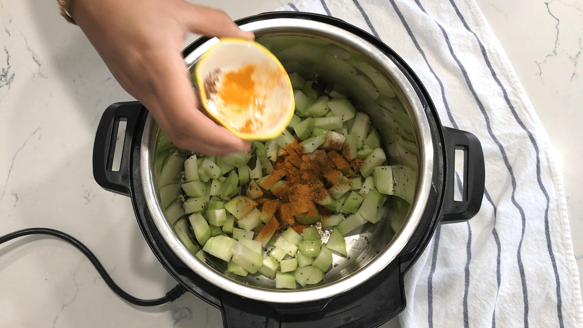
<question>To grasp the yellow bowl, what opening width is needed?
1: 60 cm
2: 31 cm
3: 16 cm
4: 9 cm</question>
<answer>4: 9 cm</answer>
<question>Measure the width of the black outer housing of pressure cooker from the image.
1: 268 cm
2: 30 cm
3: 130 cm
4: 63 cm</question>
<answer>2: 30 cm</answer>
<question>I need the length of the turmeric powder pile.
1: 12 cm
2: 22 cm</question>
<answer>1: 12 cm</answer>
